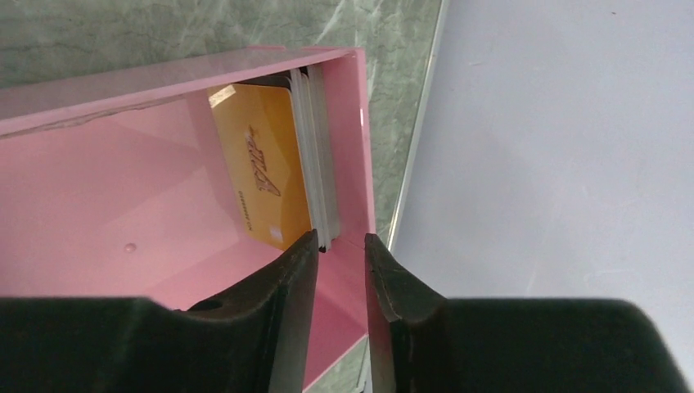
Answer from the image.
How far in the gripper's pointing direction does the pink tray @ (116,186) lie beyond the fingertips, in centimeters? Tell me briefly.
The approach-axis offset between the TCP and the pink tray @ (116,186) is 1.7 cm.
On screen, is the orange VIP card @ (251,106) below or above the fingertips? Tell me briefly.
The orange VIP card @ (251,106) appears above the fingertips in the 2D image.
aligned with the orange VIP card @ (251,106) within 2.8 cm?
nope
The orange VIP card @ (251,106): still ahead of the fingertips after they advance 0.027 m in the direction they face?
yep
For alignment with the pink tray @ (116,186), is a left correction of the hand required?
yep
